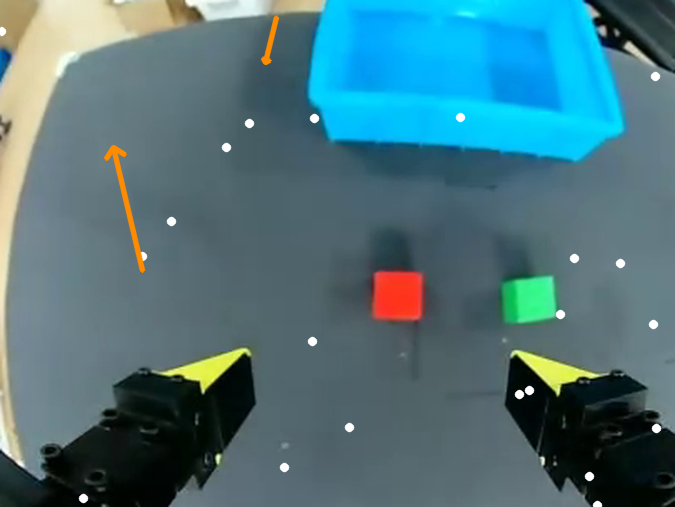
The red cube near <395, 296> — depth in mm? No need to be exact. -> 225
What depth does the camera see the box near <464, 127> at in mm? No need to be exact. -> 226
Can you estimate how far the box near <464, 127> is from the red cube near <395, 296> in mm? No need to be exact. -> 127
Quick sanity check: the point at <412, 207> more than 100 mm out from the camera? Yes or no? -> yes
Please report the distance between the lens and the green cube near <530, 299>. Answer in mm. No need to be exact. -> 215
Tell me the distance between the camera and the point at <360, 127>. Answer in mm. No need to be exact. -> 248
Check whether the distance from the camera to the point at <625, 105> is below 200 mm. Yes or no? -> no
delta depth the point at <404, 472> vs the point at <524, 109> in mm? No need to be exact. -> 45
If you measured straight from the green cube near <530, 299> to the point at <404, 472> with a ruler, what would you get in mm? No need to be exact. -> 165
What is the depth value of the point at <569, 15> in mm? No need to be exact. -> 214
